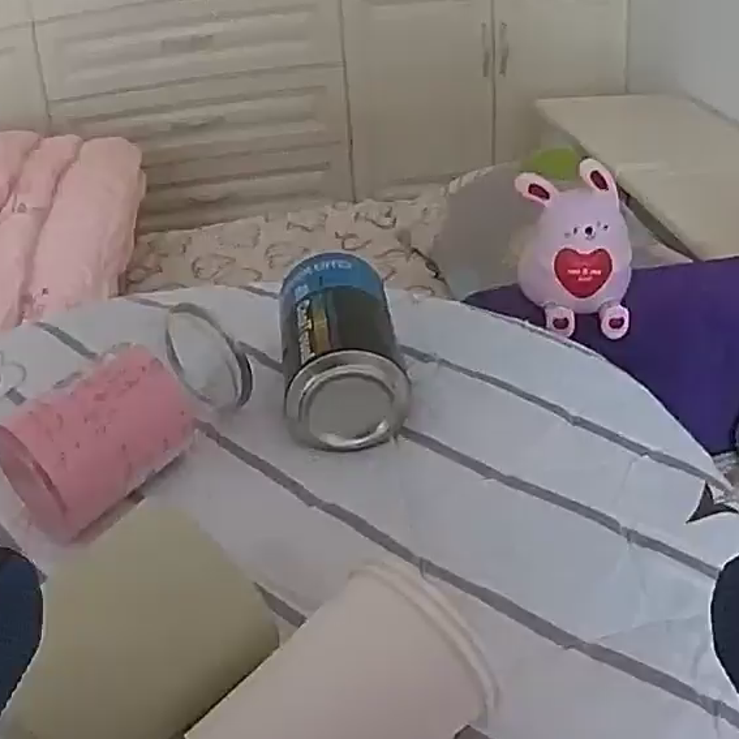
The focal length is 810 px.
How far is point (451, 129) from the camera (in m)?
2.157
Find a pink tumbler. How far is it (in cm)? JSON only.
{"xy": [94, 438], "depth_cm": 36.6}
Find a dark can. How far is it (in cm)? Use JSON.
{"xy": [347, 379], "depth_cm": 40.5}
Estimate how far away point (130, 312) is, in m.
0.565
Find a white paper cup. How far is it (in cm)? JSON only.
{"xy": [383, 674], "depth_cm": 24.3}
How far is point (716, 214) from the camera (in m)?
1.240
